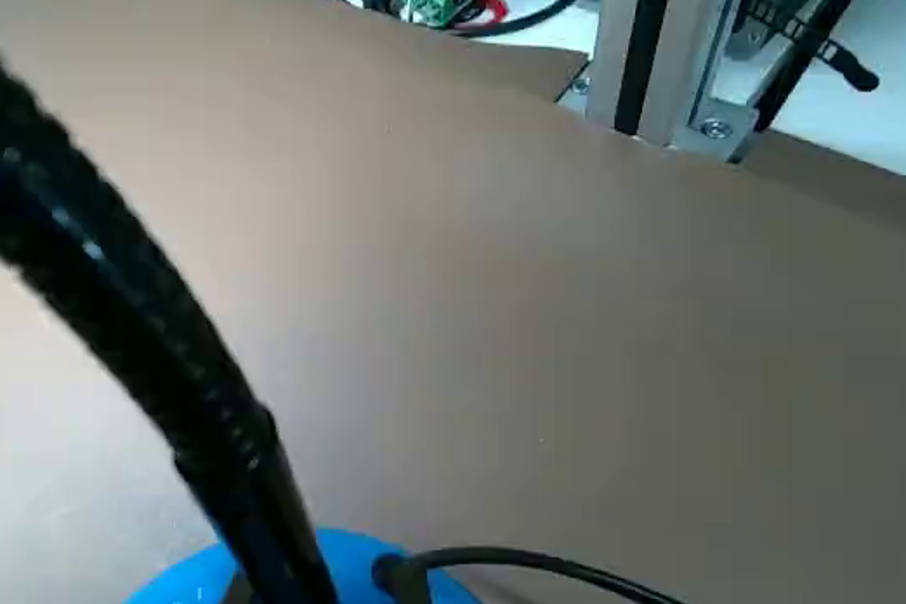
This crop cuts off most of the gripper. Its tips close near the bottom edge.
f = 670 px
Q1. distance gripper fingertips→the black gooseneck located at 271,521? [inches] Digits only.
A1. 3.3

